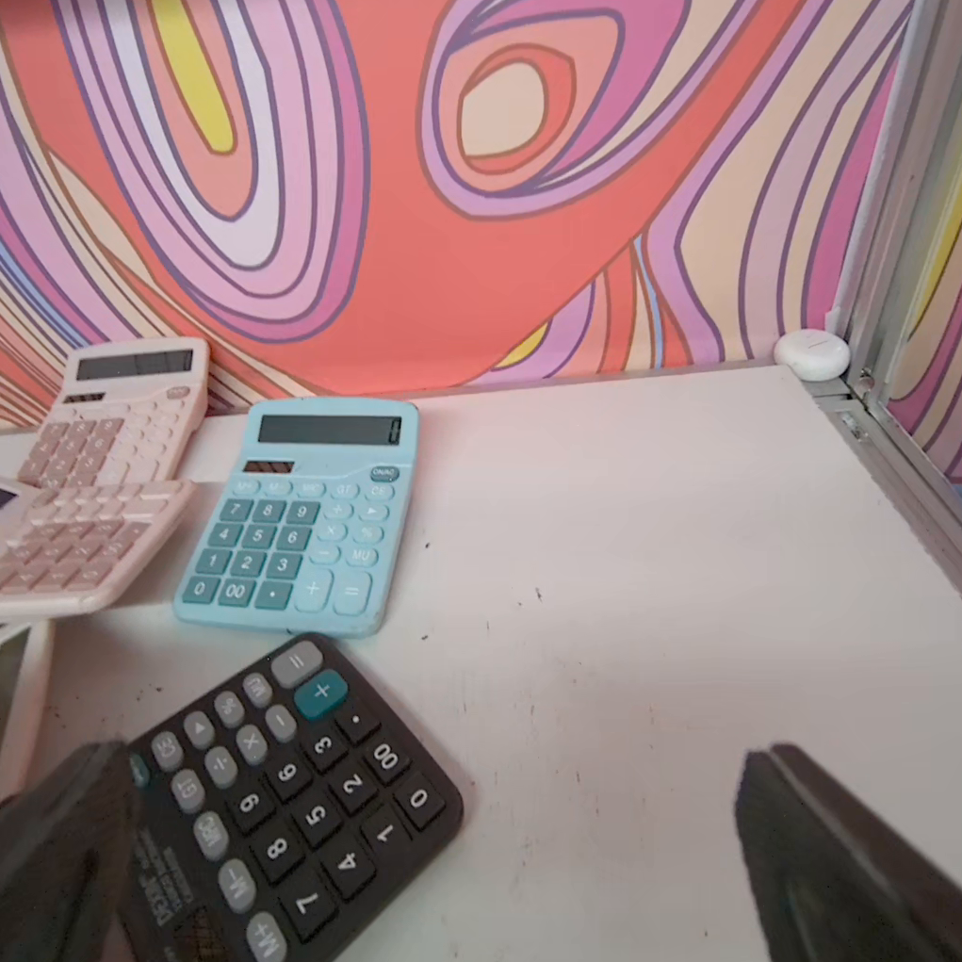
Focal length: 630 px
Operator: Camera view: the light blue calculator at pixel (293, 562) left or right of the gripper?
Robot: Left.
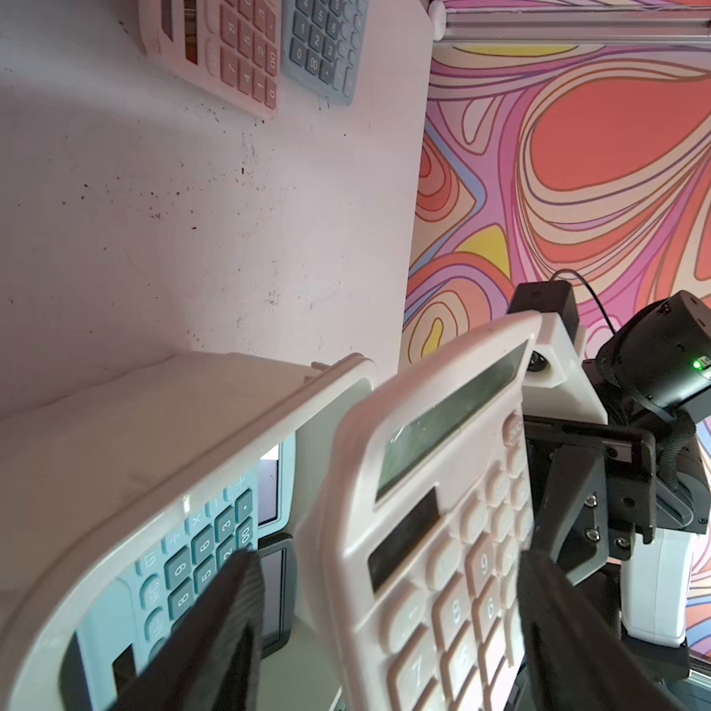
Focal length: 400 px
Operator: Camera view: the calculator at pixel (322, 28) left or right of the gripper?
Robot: Left.
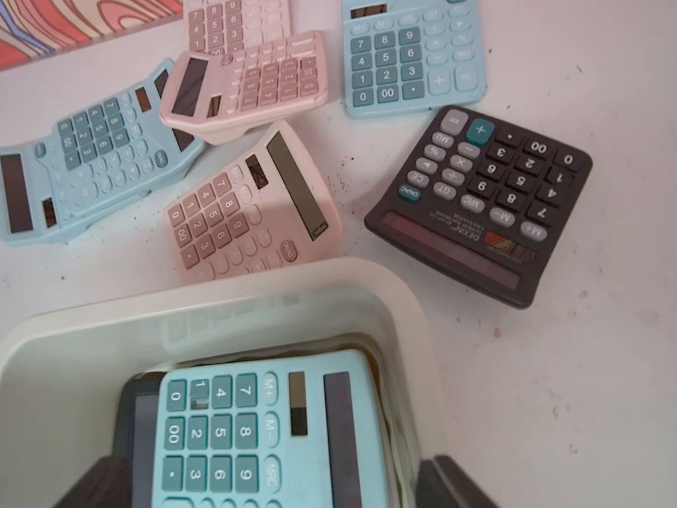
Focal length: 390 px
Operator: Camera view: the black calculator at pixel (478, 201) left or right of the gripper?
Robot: Right.
